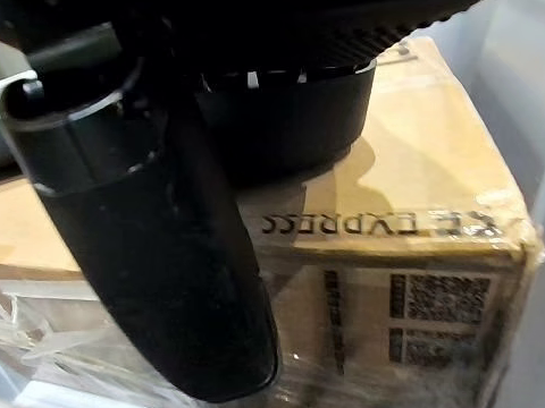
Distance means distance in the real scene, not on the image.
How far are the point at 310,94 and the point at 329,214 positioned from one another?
3.6cm

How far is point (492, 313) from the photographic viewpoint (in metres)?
0.10

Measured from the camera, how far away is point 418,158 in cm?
11.5

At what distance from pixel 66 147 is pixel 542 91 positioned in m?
0.17

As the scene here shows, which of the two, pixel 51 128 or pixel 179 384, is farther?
pixel 179 384

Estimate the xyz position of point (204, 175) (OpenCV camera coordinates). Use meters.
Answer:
(-0.013, -0.006, 0.064)

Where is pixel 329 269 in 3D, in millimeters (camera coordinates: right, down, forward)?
(15, 18, 96)

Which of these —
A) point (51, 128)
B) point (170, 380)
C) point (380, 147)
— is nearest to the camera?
point (51, 128)

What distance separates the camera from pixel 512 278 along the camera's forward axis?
9.2 cm

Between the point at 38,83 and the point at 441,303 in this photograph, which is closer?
the point at 38,83

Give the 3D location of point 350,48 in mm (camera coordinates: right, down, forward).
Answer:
(15, -30, 67)

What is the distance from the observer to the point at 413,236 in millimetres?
93

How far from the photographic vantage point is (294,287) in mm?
99

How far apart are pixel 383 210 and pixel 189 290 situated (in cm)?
5.8

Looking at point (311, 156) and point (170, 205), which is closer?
point (170, 205)

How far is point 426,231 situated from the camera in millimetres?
94

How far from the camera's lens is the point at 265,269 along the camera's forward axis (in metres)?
0.10

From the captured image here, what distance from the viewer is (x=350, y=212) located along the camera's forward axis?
0.10 metres

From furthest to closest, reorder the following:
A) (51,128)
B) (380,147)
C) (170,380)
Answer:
(380,147) → (170,380) → (51,128)

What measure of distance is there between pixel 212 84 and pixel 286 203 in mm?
42

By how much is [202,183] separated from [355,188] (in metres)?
0.06

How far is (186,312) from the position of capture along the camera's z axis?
7.1cm

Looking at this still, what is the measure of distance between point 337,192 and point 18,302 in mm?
134
